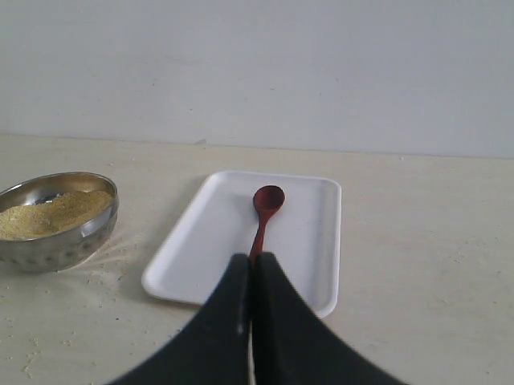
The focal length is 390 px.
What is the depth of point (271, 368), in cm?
6.8
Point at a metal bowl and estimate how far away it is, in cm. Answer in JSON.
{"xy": [58, 252], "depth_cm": 38.8}
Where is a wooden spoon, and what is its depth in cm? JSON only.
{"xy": [270, 196], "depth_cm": 52.8}
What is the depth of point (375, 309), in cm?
37.5
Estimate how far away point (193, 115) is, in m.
0.698
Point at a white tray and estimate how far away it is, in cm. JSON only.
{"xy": [217, 228], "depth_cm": 49.2}
